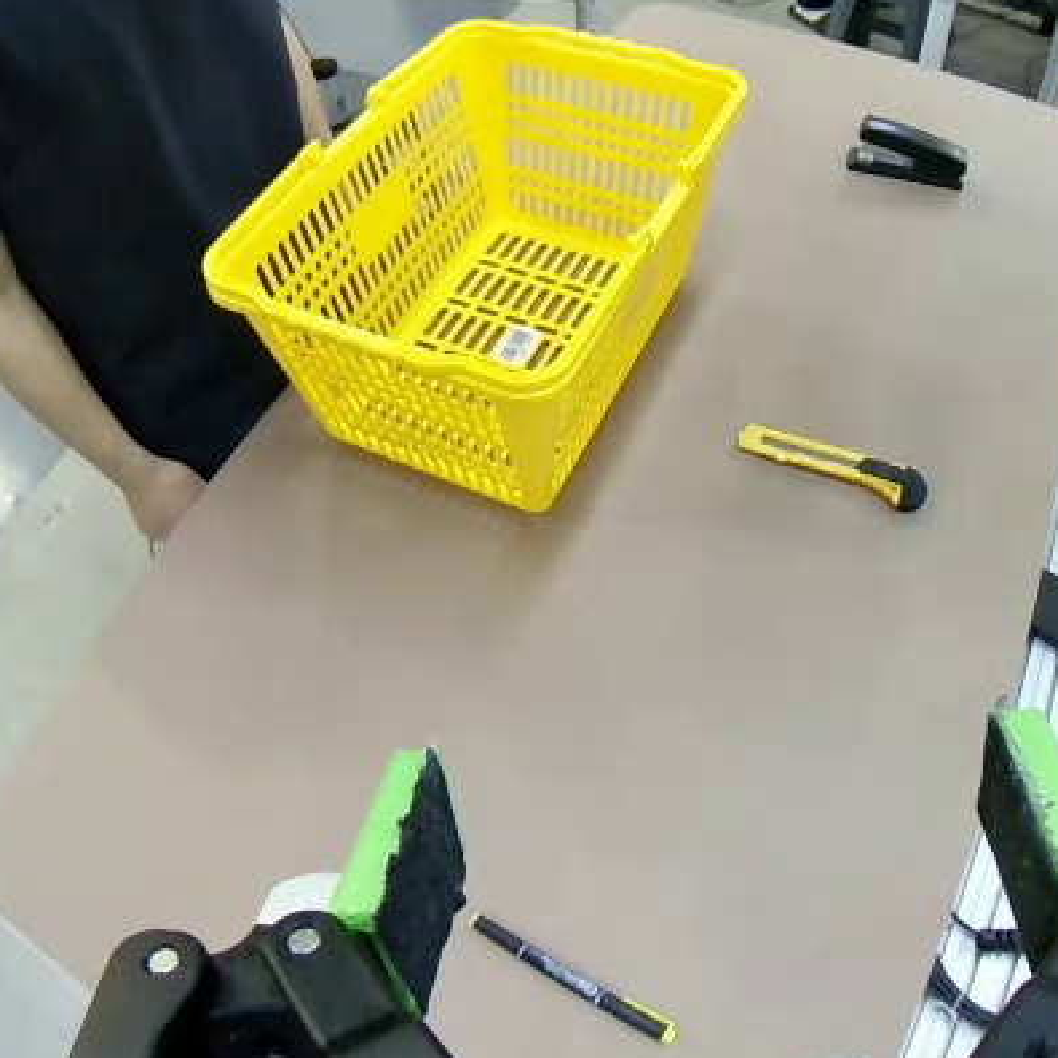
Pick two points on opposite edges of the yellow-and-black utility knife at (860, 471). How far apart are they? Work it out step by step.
Actual size ≈ 14.3 cm
Edge pixels: (745, 428), (925, 496)
Size in pixels = √((925 − 745)² + (496 − 428)²) = 192 px
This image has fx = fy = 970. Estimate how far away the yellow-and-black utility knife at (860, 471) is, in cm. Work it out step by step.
Depth = focal length × actual size / size in pixels = 970 × 14.3 / 192 = 72.2 cm
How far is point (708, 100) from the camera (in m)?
0.701
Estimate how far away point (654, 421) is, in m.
0.734
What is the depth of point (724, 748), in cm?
58.2
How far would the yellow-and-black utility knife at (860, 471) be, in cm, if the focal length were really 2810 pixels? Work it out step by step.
Depth = focal length × actual size / size in pixels = 2810 × 14.3 / 192 = 209.3 cm
